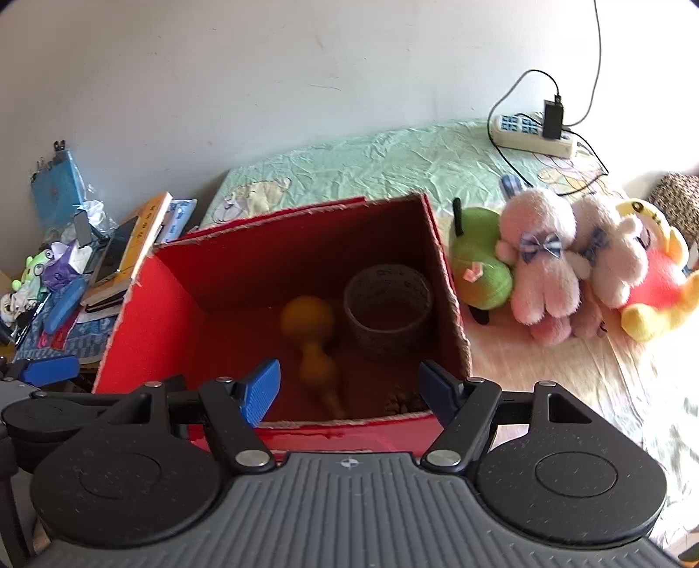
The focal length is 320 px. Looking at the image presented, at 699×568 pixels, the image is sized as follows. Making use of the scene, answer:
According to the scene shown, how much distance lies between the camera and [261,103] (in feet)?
1.618

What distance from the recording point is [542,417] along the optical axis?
67mm

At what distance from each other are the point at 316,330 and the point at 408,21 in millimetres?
492

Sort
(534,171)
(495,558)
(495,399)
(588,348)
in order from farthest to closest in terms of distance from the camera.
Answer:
(534,171) → (588,348) → (495,399) → (495,558)

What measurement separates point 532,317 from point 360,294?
13.9 centimetres

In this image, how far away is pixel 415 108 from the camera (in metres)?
0.509

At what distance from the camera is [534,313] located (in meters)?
0.216

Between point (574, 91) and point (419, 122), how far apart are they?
33.5cm

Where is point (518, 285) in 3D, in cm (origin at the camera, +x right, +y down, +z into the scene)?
(12.0, -0.5, 22.1)

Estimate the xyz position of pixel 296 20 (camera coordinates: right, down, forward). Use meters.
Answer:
(-0.088, -0.429, 0.387)

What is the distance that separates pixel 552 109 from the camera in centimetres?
37.1

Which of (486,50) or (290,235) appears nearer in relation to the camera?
(290,235)

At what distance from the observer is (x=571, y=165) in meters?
0.396

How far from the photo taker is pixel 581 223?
0.711 feet

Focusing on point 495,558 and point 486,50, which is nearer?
point 495,558

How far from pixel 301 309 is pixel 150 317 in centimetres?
14.2

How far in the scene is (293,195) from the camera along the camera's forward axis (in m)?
0.463

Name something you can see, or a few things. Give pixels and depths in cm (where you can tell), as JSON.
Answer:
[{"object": "orange gourd", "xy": [308, 336], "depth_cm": 26.5}, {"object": "woven ring basket", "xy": [387, 306]}, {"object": "power strip", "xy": [530, 135], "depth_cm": 41.6}, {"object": "open red box", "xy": [144, 315], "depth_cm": 25.3}, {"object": "pine cone", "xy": [400, 400], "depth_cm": 24.0}]
